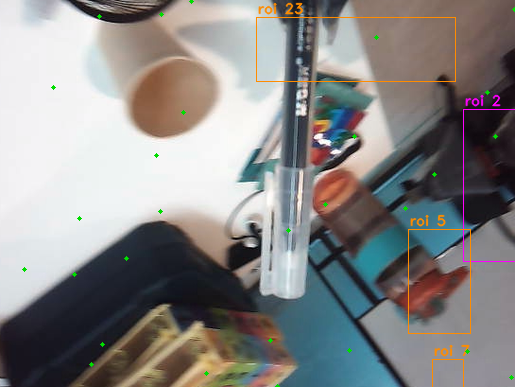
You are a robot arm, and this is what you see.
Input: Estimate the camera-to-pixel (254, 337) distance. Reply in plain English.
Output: 69.0 cm.
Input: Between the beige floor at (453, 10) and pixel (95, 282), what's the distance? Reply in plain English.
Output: They're about 200.9 cm apart.
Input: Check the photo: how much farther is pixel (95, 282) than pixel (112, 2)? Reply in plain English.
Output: Pixel (95, 282) is farther by 29.1 cm.
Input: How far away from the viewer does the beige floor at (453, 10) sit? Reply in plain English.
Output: The depth is 193.6 cm.
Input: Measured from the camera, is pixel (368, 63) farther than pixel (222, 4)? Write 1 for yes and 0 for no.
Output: 1
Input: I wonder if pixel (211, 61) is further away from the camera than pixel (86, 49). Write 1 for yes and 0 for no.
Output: 1
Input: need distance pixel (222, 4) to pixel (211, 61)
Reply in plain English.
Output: Roughly 5.8 cm in a straight line.
